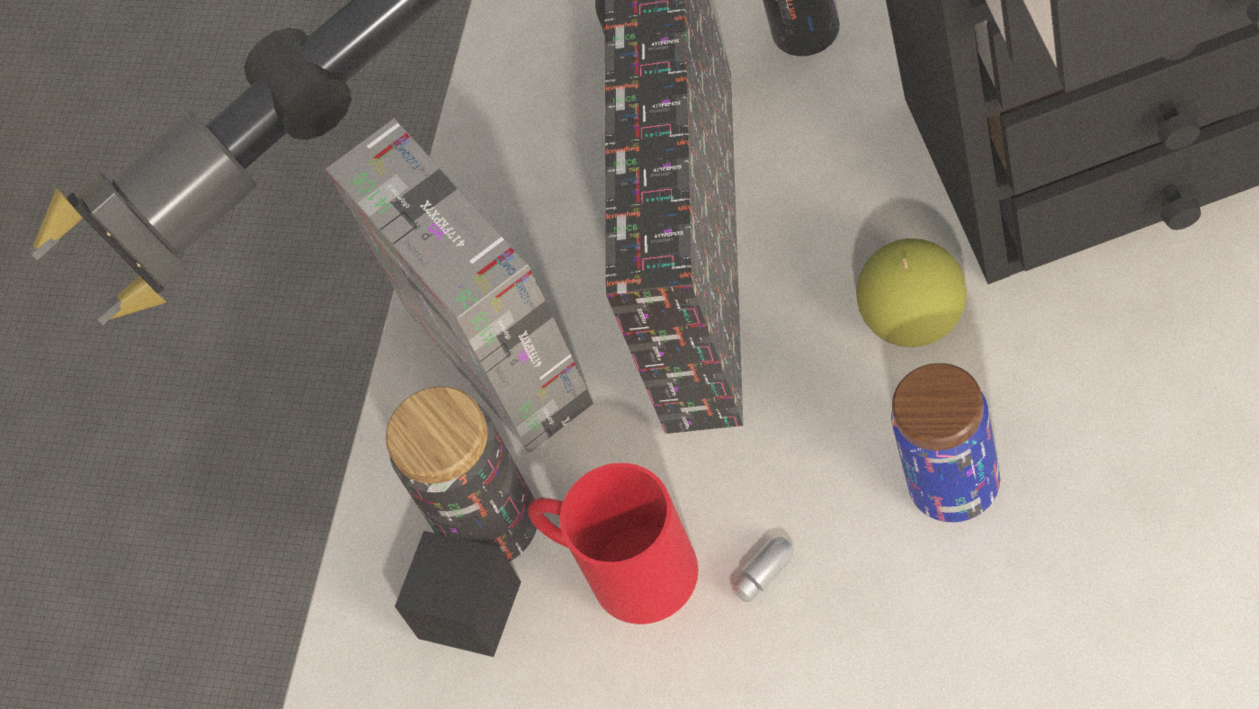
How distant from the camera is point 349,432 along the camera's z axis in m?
2.570

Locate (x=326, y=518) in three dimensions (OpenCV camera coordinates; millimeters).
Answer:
(-308, 167, 2526)

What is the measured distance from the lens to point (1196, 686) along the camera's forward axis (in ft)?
5.287

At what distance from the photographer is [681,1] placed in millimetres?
1712

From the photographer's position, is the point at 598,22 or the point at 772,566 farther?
the point at 598,22

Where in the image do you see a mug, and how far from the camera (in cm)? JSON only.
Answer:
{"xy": [620, 531], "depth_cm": 174.4}

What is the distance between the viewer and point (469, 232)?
165.8 centimetres

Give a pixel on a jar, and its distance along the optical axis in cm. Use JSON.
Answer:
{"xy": [945, 442], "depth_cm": 159.8}

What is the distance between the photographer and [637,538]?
5.715 feet

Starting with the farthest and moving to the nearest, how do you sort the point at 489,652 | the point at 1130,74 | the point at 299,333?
the point at 299,333 > the point at 489,652 > the point at 1130,74

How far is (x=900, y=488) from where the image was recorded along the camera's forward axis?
5.654ft

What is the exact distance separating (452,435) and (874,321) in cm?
31.3

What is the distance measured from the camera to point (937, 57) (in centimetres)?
160.8

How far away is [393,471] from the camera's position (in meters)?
1.814

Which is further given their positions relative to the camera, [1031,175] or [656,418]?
[656,418]

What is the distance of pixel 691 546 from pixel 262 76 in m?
0.461

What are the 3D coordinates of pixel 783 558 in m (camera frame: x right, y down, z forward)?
(0.105, 0.139, 1.698)

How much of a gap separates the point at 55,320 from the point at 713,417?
1.182 m

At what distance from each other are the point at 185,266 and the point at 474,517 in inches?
44.04
